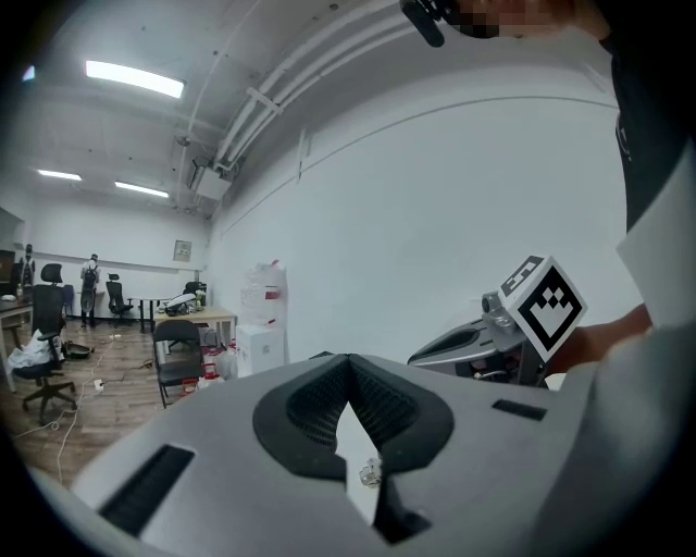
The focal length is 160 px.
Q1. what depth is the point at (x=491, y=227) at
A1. 503mm

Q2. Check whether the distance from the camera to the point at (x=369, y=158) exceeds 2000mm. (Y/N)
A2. N

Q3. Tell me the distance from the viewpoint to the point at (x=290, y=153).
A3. 1472mm

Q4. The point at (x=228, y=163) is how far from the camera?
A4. 1777mm

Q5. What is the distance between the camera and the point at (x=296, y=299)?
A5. 1157mm

